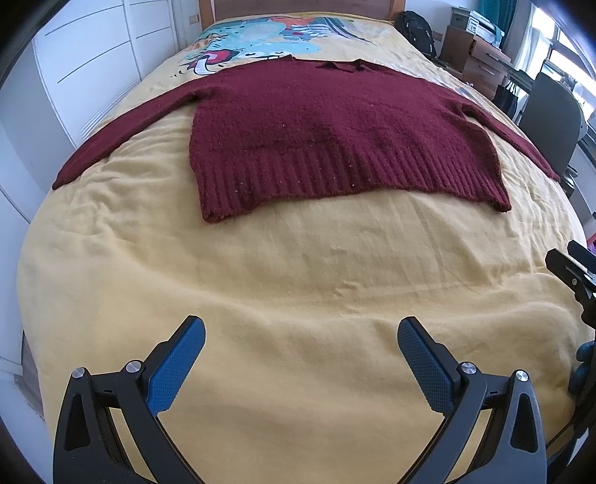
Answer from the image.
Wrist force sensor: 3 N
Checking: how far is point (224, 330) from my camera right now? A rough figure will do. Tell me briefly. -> Depth: 152 millimeters.
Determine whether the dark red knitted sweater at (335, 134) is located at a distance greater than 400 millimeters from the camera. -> no
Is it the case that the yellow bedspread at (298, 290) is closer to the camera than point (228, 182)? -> yes
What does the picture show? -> A dark red knitted sweater lies on a bed with a yellow cover in a bedroom, with gripper jaws visible in the foreground.
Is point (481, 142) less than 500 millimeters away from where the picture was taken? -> yes
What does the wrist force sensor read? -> The wrist force sensor reads 3 N.
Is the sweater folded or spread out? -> The sweater is spread out flat with its sleeves extended.
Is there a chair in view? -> Yes, there is a chair on the right side.
